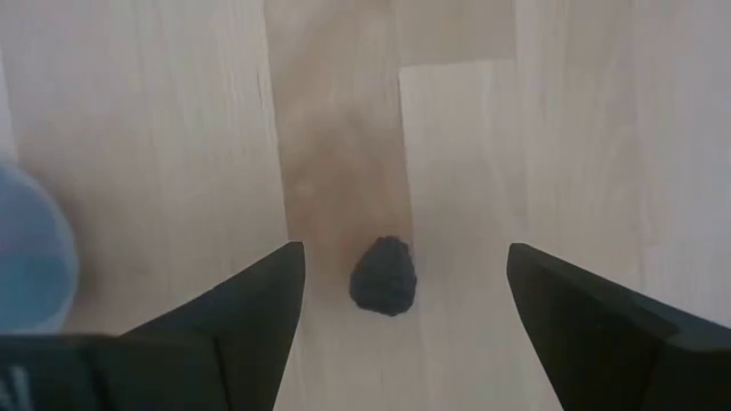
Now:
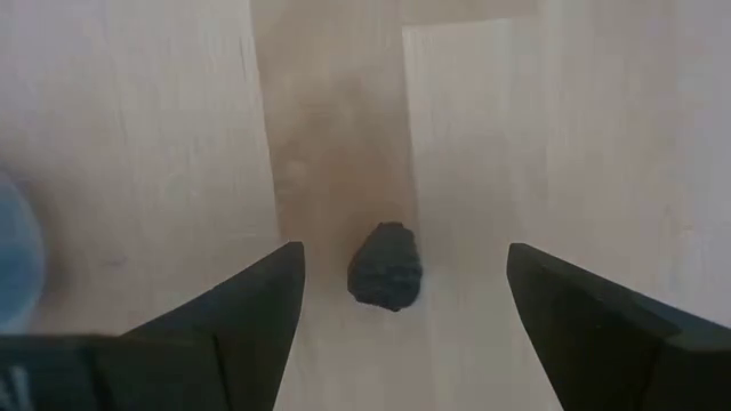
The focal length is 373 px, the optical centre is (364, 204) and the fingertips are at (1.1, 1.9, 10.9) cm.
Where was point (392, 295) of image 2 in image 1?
[390, 301]
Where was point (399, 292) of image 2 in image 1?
[396, 299]
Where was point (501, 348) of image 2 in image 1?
[492, 351]
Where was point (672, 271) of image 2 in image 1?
[639, 280]
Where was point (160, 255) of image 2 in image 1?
[181, 263]
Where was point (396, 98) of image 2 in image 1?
[394, 129]
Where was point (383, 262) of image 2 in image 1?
[381, 271]
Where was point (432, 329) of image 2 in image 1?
[427, 333]
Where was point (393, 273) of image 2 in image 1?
[390, 281]
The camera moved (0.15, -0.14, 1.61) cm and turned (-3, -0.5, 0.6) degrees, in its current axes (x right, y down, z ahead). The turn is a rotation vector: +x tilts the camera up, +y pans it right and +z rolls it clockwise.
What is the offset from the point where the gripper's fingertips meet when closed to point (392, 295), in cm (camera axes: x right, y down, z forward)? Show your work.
Same point in image 1: (390, 301)
Lens distortion: small
Corrected for the turn = (390, 301) rotated by (3, 0.5, -0.6) degrees = (394, 280)
Shift in y = 280 - 295 = -15 px
Pixels from centre = 280 - 204 = 76 px
Depth = (focal length * move down - pixels from centre * move ahead) / shift = (373 * (-0.14) - 76 * 1.61) / (-15) = (-52.22 - 122.36) / (-15) = -174.58 / (-15) = 11.6 cm
Right of the camera = (x - centre x) * depth / focal length = (392 - 364) * 11.6 / 373 = 0.9 cm
Down from the camera = (y - centre y) * depth / focal length = (295 - 204) * 11.6 / 373 = 2.8 cm
From the fingertips = (right, down, depth) - fingertips = (0.9, 2.8, 11.6) - (1.1, 1.9, 10.9) = (-0.2, 0.9, 0.7) cm
Between the fingers? maybe
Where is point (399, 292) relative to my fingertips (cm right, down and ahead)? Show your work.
Same point in image 1: (396, 299)
Lens distortion: small
Corrected for the turn = (396, 299) rotated by (3, 0.5, -0.6) degrees = (400, 278)
Shift in y = 278 - 292 = -14 px
Pixels from centre = 278 - 204 = 74 px
Depth = (focal length * move down - pixels from centre * move ahead) / shift = (373 * (-0.14) - 74 * 1.61) / (-14) = (-52.22 - 119.14) / (-14) = -171.36 / (-14) = 12.2 cm
Right of the camera = (x - centre x) * depth / focal length = (399 - 364) * 12.2 / 373 = 1.1 cm
Down from the camera = (y - centre y) * depth / focal length = (292 - 204) * 12.2 / 373 = 2.9 cm
From the fingertips = (right, down, depth) - fingertips = (1.1, 2.9, 12.2) - (1.1, 1.9, 10.9) = (0.0, 1.0, 1.3) cm
Between the fingers? maybe
